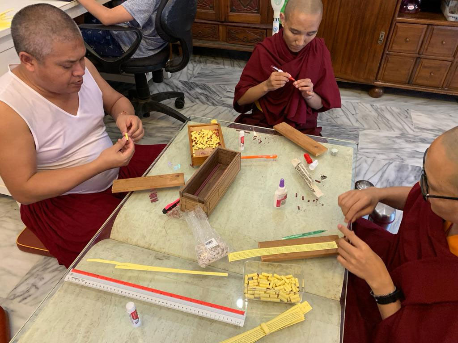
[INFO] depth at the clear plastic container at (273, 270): 0.780 m.
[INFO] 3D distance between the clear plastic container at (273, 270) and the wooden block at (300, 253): 0.061 m.
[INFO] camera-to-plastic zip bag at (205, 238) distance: 0.827 m.
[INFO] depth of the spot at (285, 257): 0.795 m.
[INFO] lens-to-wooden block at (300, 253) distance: 0.800 m.
